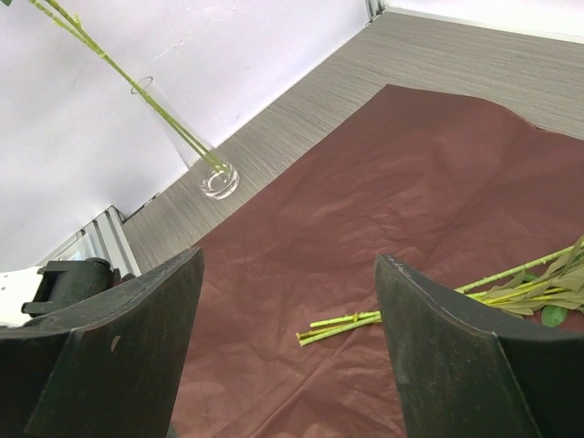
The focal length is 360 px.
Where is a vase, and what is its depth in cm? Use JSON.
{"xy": [220, 177], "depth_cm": 61.1}
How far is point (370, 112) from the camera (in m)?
0.58
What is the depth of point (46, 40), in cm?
53.7
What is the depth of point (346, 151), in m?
0.55
